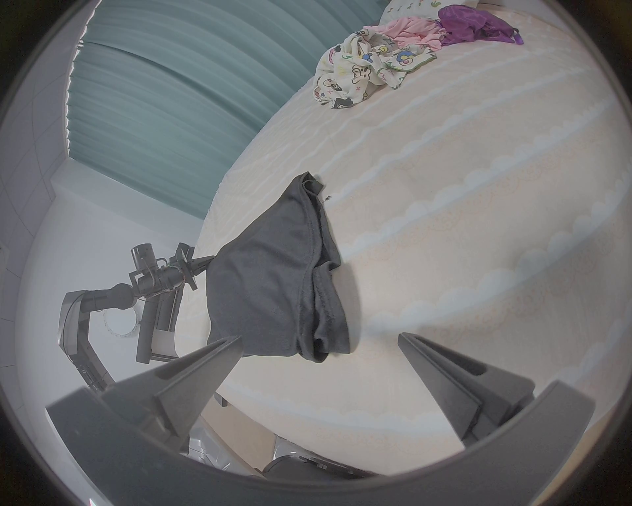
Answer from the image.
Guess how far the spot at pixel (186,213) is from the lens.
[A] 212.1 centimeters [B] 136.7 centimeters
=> A
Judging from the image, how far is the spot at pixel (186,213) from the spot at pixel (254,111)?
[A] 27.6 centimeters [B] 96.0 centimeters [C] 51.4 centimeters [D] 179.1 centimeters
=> D
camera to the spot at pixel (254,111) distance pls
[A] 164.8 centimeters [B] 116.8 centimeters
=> B
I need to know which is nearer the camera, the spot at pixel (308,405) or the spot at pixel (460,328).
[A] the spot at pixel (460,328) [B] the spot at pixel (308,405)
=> A
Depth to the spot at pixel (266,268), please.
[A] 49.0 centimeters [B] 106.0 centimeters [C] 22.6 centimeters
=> C
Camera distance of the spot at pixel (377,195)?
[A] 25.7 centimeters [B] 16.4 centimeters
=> B
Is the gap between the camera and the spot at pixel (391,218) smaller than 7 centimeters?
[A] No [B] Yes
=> A
